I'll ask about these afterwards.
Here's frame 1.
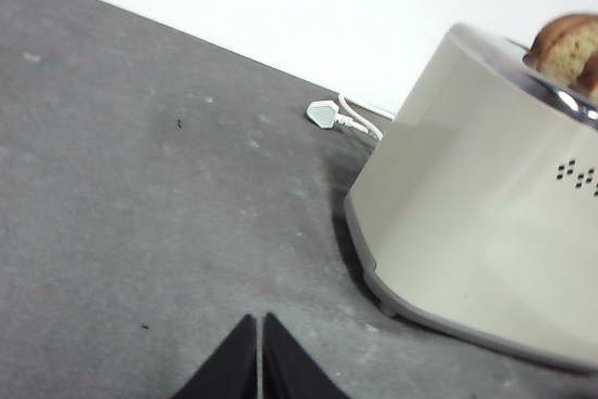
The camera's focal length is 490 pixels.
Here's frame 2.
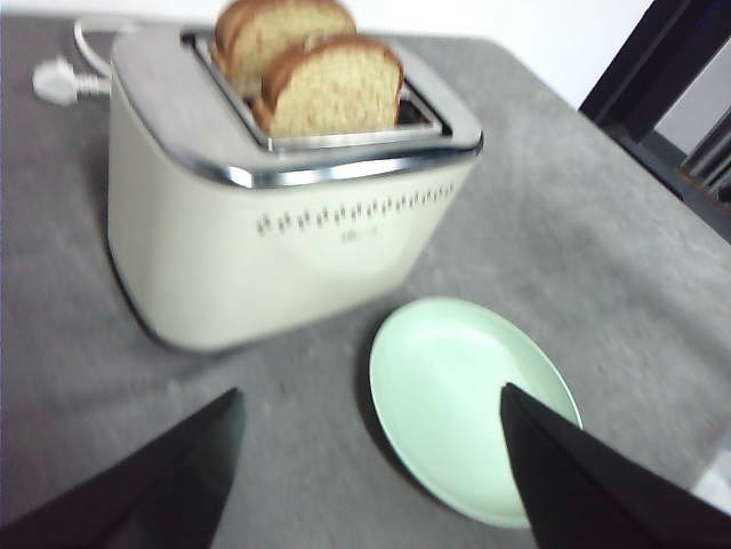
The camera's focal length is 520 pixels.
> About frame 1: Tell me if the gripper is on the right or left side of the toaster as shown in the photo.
Left
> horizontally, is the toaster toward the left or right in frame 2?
Left
